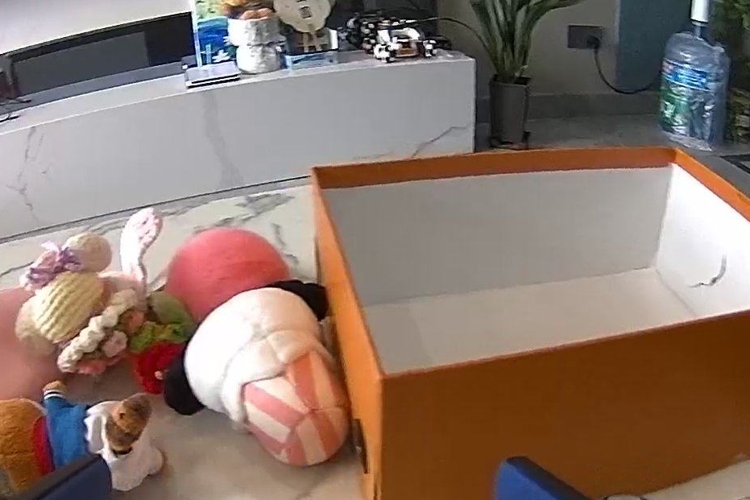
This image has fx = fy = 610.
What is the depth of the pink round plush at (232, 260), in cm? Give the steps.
True size ≈ 7.2 cm
Edge pixels: (168, 292), (268, 243)
Apparent size = sqrt((268 - 168)^2 + (292 - 243)^2) = 111 px
Distance from the camera = focal length * true size / apparent size = 610 * 7.2 / 111 = 39.6 cm
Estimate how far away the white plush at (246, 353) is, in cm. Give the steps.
True size ≈ 8.0 cm
Edge pixels: (193, 391), (309, 309)
Apparent size = sqrt((309 - 193)^2 + (391 - 309)^2) = 142 px
Distance from the camera = focal length * true size / apparent size = 610 * 8.0 / 142 = 34.4 cm
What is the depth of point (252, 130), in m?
1.57
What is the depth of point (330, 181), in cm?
38.4
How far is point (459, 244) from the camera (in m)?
0.42
